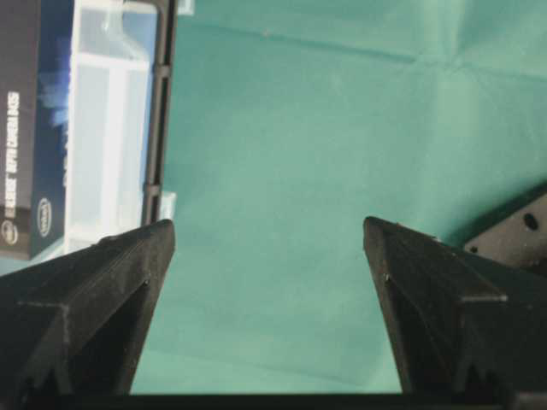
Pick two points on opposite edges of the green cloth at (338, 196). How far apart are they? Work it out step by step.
Physical size ~ 22.8 cm
Edge pixels: (179, 196), (513, 196)
Size in pixels = 513 - 179 = 334 px
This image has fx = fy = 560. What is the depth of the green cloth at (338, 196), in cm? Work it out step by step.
Depth = focal length * physical size / size in pixels = 560 * 22.8 / 334 = 38.2 cm
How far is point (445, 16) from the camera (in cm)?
34.4
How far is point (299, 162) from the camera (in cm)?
37.8
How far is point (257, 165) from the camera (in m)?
0.380
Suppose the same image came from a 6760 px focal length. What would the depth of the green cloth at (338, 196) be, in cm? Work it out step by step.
Depth = focal length * physical size / size in pixels = 6760 * 22.8 / 334 = 461.5 cm
